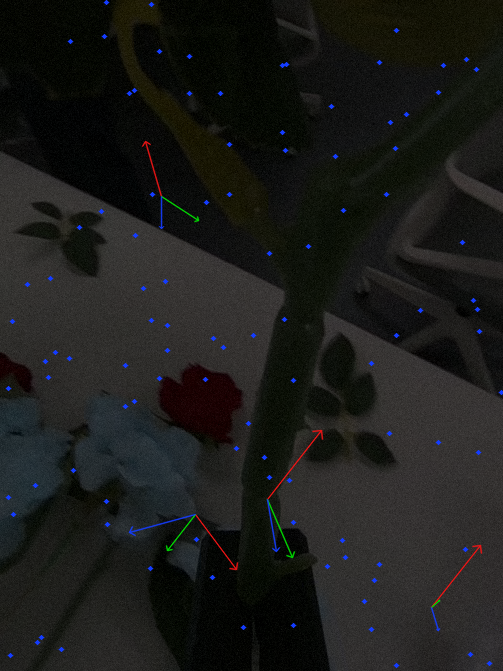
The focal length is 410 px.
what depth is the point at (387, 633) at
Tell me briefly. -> Somewhere near 32.8cm.
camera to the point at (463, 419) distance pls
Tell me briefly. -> The point at (463, 419) sits about 42.6cm away.
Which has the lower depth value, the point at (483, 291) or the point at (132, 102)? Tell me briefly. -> The point at (483, 291) is nearer the lens.
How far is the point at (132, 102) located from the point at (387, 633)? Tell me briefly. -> Looks like 254.1cm.
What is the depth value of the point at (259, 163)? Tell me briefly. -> About 191.4cm from the camera.
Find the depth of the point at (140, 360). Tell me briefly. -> It's 47.3cm away.
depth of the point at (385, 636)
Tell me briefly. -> Looks like 32.7cm.
